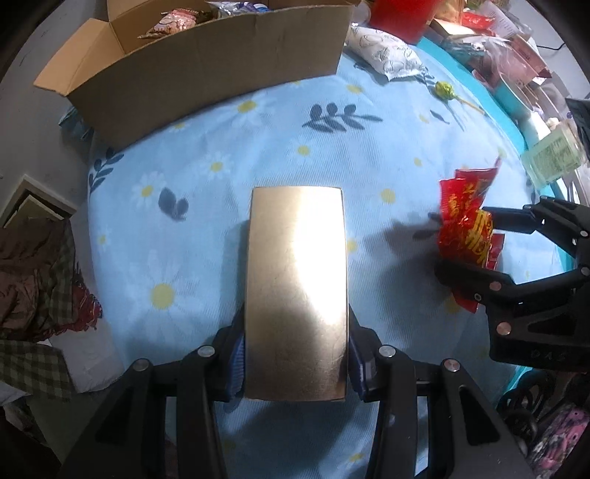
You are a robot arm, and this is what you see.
Sliding the red packet at 466,224 straight sideways out of the frame, which way is the longer trip, right or left? Answer in JSON. Answer: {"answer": "left"}
To put the red packet at 466,224 at the image centre by sliding the object itself, should it move right or left? Answer in JSON. Answer: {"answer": "left"}
